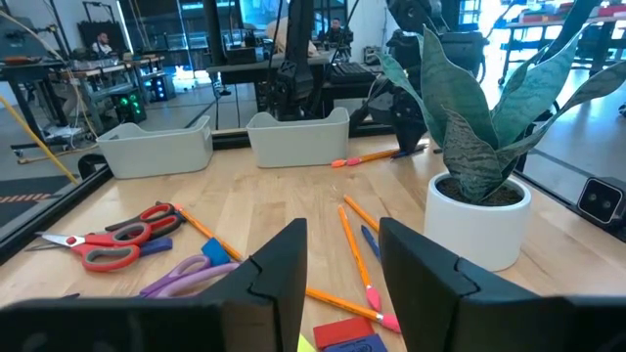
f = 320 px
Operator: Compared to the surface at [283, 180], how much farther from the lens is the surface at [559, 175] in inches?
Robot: 73.1
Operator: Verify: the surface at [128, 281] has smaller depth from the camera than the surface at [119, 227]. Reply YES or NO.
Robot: YES
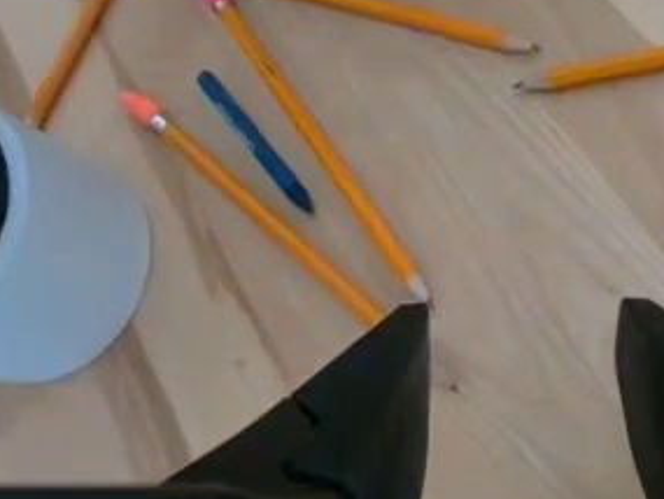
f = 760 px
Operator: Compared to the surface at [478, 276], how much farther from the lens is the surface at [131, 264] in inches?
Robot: 1.7
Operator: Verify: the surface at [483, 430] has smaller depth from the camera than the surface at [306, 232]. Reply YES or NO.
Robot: YES
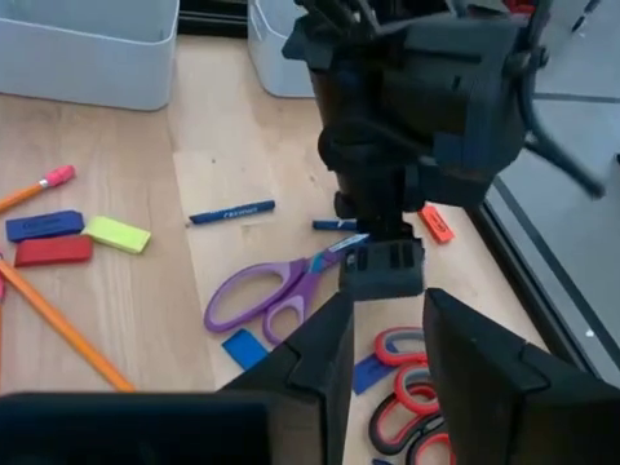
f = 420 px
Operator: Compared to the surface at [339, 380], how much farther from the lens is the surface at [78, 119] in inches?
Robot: 13.8
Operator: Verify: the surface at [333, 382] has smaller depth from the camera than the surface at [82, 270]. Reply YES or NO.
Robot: YES
